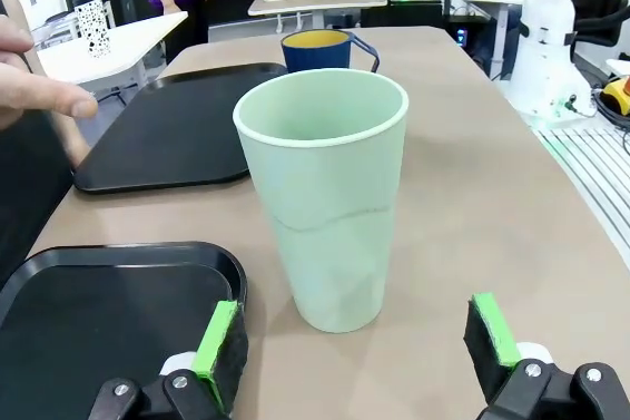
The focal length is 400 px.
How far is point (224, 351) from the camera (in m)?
0.109
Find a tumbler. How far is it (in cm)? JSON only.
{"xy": [327, 212], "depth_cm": 18.4}
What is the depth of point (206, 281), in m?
0.300
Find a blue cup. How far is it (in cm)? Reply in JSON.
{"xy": [323, 49], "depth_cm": 39.6}
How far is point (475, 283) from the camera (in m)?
0.295
